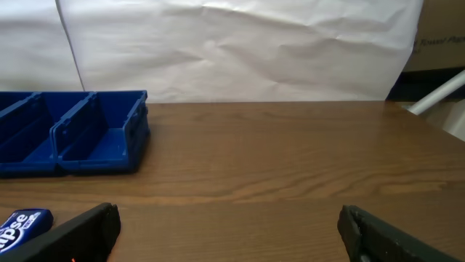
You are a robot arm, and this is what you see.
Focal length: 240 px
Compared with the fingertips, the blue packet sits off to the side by twenty-two centimetres to the left.
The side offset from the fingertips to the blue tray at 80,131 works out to twenty-five centimetres to the left.
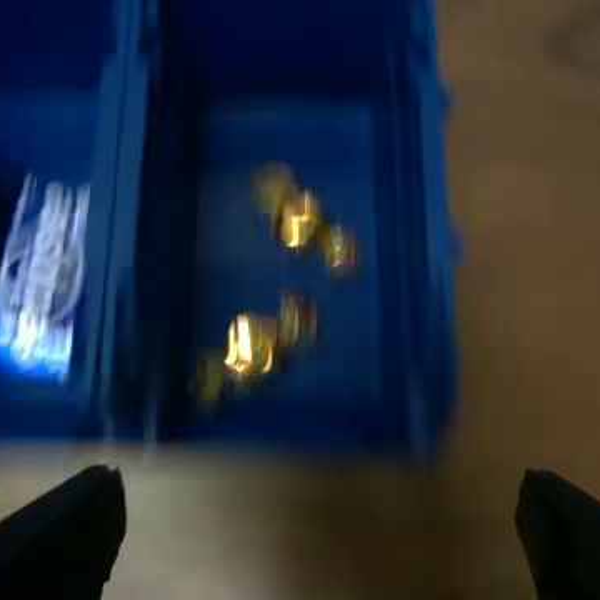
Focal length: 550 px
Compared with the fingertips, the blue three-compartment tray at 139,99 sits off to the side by six centimetres to the left.
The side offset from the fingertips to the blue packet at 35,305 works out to eleven centimetres to the left.
